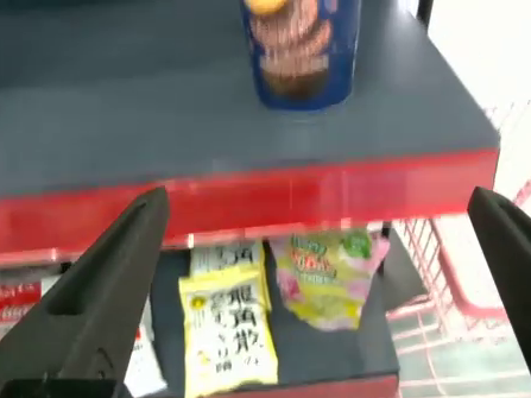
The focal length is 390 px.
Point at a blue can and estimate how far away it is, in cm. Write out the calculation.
Position in the image: (301, 48)
Opposite edges: (251, 55), (355, 55)
Span in the image = 355 - 251 = 104 px
True span ≈ 6.2 cm
Distance from the camera = focal length · true span / span in the image = 390 · 6.2 / 104 = 23.2 cm
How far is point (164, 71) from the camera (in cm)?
29.8
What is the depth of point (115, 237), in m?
0.095
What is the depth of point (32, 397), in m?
0.060
